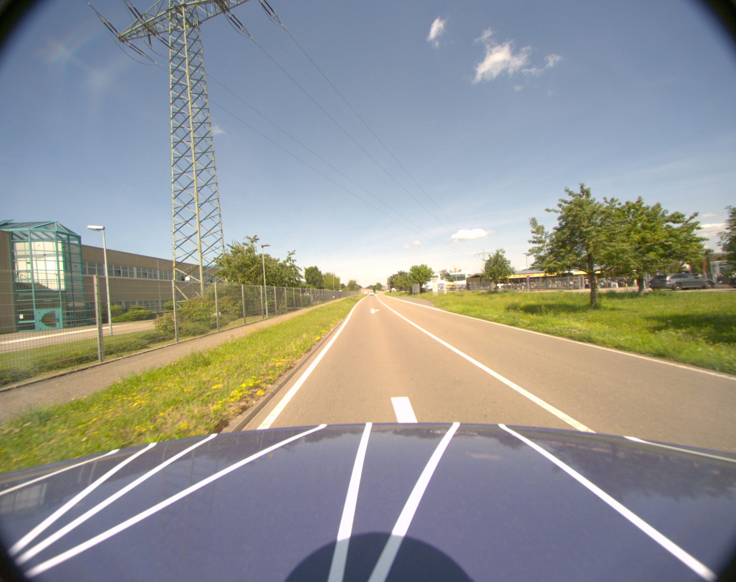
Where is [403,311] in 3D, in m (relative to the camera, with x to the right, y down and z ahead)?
(2.67, 1.40, 19.99)

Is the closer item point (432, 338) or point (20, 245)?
point (432, 338)

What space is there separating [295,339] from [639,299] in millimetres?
20437

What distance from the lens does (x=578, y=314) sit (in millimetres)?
12254

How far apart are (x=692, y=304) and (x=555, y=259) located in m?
6.12

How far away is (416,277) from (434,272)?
463 cm

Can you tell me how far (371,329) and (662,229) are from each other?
1644 cm

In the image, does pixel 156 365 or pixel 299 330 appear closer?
pixel 156 365

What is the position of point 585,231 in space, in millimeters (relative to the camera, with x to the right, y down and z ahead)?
(8904, -2573, 10671)

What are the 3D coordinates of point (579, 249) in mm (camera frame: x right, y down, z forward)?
(9435, -1979, 11592)

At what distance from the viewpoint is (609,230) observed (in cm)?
1099

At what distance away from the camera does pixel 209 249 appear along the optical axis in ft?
76.5

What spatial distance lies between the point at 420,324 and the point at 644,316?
8709mm

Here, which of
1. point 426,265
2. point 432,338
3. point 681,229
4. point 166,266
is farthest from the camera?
point 426,265

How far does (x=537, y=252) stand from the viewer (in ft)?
42.1

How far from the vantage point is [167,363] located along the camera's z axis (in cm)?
657

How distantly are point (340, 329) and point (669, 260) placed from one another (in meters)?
19.6

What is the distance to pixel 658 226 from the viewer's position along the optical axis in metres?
14.1

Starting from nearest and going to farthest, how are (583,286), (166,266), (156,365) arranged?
(156,365) < (583,286) < (166,266)

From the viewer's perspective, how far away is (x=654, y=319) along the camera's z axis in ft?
31.9

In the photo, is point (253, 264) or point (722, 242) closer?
point (722, 242)

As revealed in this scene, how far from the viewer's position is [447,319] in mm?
14358

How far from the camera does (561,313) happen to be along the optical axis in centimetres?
1276
